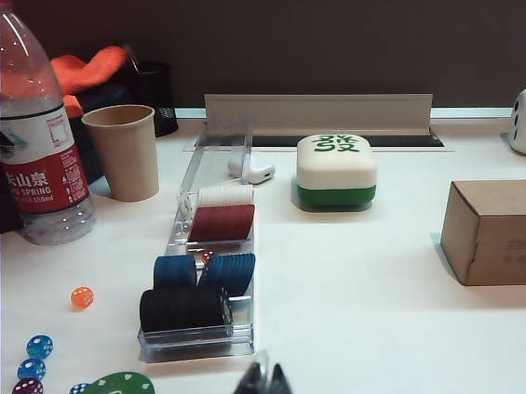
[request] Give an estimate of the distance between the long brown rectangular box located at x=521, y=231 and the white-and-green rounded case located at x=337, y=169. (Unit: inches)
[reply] about 7.1in
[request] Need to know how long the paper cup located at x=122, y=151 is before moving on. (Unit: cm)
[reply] about 10.9cm
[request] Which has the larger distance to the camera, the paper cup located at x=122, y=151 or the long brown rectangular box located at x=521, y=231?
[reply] the paper cup
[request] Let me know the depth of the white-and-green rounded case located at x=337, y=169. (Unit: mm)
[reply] about 434mm
